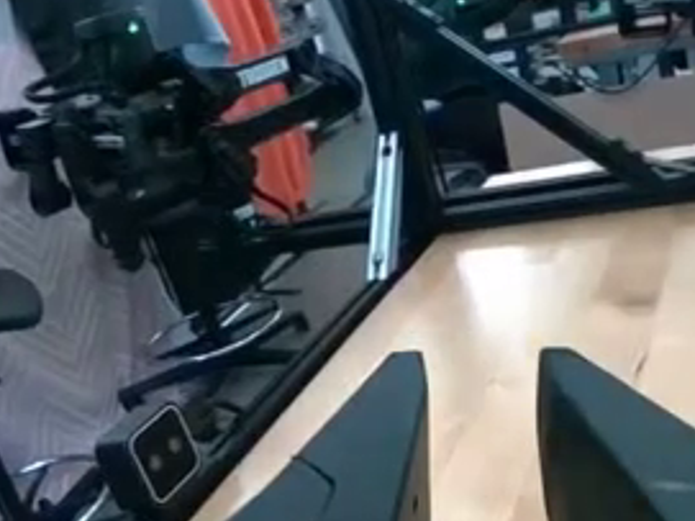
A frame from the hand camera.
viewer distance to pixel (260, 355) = 68.5 centimetres.
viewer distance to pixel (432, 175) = 82.5 centimetres.
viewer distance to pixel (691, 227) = 65.6 centimetres.
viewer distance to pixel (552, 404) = 9.6 centimetres.
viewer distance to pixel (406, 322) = 64.2 centimetres.
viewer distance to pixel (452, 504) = 40.9 centimetres.
